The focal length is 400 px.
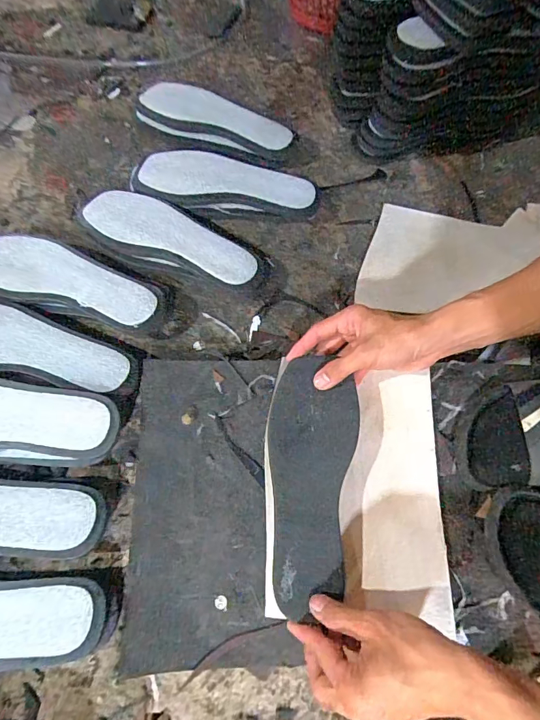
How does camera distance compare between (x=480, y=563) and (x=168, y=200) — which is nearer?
(x=480, y=563)

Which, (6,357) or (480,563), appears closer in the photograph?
(480,563)

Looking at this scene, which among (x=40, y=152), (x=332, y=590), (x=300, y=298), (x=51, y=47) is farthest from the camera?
(x=51, y=47)

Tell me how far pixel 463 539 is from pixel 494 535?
30 millimetres

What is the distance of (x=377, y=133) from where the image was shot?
0.581 metres

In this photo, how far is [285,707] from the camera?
0.360 m

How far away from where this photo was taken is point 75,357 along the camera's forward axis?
1.444ft

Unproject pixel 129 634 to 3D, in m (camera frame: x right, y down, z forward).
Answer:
(-0.128, 0.251, 0.368)

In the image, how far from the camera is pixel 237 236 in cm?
54.4

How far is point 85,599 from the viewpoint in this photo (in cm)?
35.7

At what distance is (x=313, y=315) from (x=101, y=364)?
25.5 centimetres

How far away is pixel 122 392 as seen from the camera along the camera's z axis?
1.398 feet

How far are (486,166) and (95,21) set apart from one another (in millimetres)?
721

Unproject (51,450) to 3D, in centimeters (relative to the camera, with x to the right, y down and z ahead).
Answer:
(-21.7, 9.0, 40.2)

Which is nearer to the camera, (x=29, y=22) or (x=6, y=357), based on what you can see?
(x=6, y=357)

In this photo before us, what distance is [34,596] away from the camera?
0.356 meters

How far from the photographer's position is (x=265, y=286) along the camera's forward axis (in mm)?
517

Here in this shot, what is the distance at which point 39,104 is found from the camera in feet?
2.062

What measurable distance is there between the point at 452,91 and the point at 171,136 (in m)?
0.391

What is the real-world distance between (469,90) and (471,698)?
2.173 feet

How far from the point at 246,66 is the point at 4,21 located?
42.5 centimetres

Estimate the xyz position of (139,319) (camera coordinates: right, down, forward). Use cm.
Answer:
(-14.9, -4.6, 45.9)

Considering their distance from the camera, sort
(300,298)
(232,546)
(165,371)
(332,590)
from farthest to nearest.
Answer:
(300,298) → (165,371) → (232,546) → (332,590)
